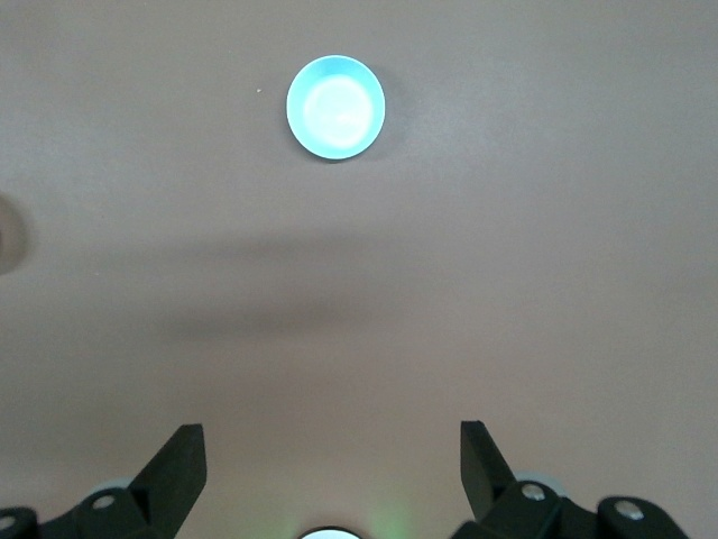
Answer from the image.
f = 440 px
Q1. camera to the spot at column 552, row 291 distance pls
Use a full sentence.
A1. The spot at column 552, row 291 appears at a camera distance of 61.6 cm.

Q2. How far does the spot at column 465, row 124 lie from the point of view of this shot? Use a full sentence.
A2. The camera depth at the spot at column 465, row 124 is 57.0 cm.

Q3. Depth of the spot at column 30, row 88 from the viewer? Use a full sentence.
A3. The estimated depth of the spot at column 30, row 88 from the camera is 56.3 cm.

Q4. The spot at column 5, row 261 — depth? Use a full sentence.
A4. From where the picture was taken, the spot at column 5, row 261 is about 61.0 cm away.

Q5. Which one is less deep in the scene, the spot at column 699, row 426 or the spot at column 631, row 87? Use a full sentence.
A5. Between the spot at column 699, row 426 and the spot at column 631, row 87, the one closer to the camera is the spot at column 631, row 87.

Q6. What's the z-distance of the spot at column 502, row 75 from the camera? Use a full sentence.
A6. Measured from the camera, the spot at column 502, row 75 is 55.7 cm away.

